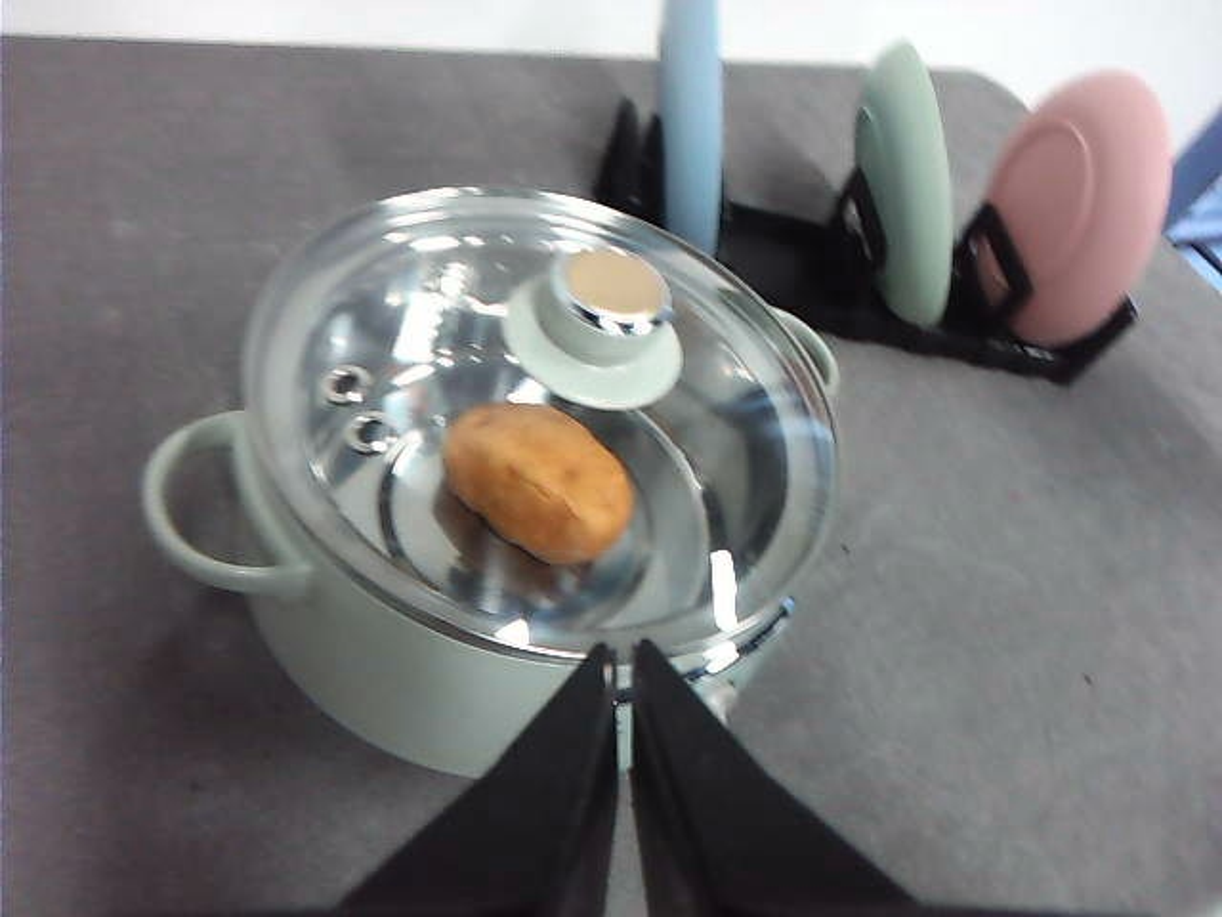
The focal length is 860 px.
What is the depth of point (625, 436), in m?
0.477
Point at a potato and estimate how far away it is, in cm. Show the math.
Location: (548, 488)
Opposite edges: (466, 411), (610, 545)
Size in the image = sqrt((610 - 466)^2 + (545 - 411)^2) = 197 px
True size: about 9.0 cm
Distance from the camera = focal length * true size / size in the image = 860 * 9.0 / 197 = 39.3 cm
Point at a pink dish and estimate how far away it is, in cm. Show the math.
Location: (1079, 186)
Opposite edges: (1063, 86), (1105, 317)
Size in the image = sqrt((1105 - 1063)^2 + (317 - 86)^2) = 235 px
True size: about 17.1 cm
Distance from the camera = focal length * true size / size in the image = 860 * 17.1 / 235 = 62.6 cm
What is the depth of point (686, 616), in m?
0.322
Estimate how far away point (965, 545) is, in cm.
57.3
